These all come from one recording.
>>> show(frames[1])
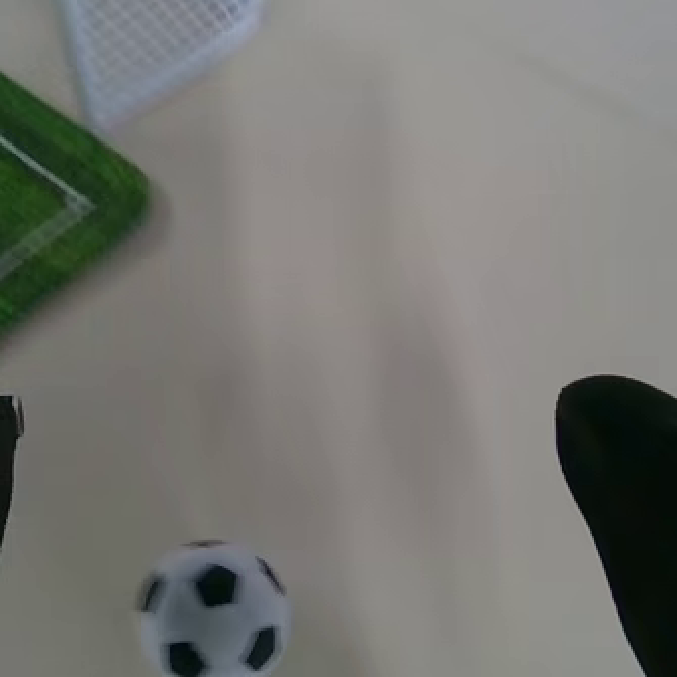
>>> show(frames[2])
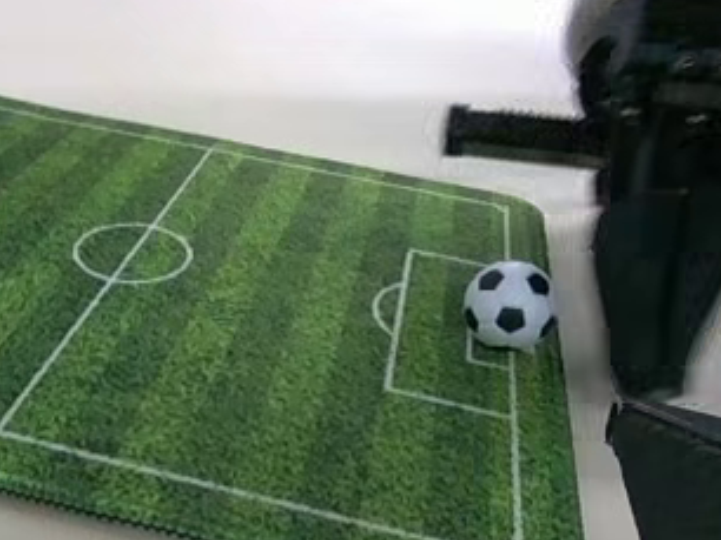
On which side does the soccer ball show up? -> Right
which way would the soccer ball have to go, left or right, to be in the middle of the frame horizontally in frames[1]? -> Right
